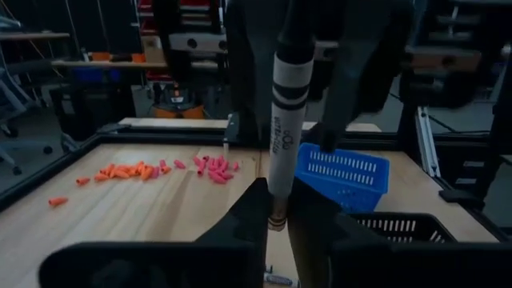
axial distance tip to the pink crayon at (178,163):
38.5 centimeters
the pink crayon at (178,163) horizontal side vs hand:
left
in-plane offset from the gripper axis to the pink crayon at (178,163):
left by 17.2 centimeters and down by 15.6 centimeters
